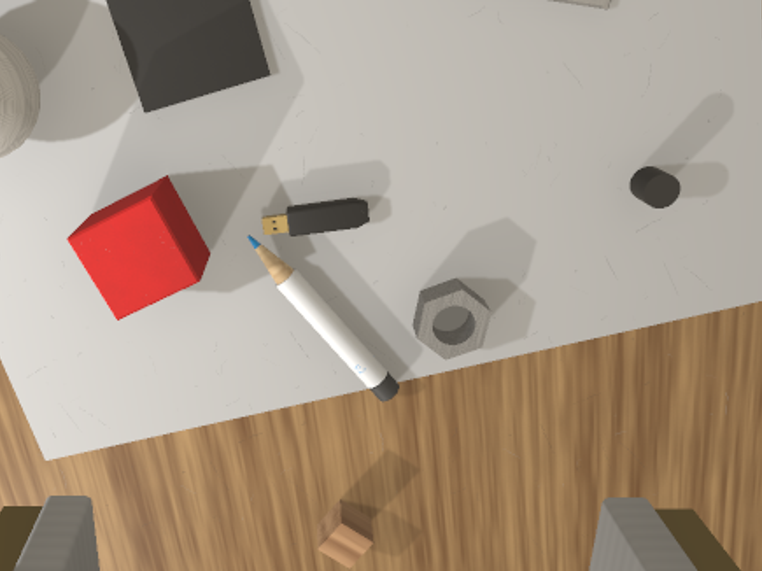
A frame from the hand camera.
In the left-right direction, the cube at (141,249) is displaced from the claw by 72 millimeters left.
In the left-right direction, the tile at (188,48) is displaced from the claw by 53 millimeters left.
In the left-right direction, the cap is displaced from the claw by 153 millimeters right.
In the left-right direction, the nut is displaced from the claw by 76 millimeters right.
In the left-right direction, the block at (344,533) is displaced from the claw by 23 millimeters right.
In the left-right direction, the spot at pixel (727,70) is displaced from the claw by 183 millimeters right.
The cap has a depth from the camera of 345 millimeters.
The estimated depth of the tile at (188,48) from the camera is 343 millimeters.
